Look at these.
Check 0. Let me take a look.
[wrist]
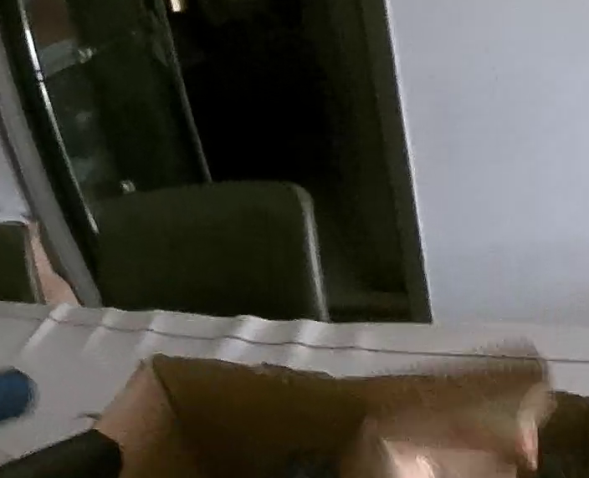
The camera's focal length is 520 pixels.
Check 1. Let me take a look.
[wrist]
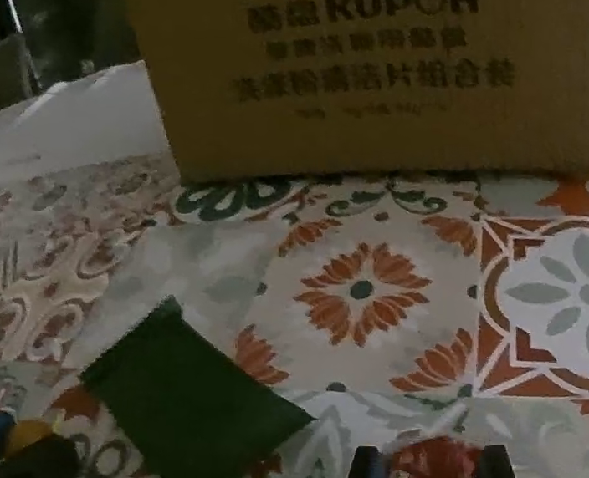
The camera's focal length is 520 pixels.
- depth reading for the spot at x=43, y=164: 45.1 centimeters.
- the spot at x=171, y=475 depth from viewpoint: 15.1 centimeters.
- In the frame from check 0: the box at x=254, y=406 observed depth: 24.8 centimeters.
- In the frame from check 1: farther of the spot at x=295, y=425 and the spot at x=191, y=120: The spot at x=191, y=120.
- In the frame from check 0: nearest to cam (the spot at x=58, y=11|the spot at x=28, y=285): The spot at x=28, y=285.
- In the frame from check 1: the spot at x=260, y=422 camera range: 15.6 centimeters.
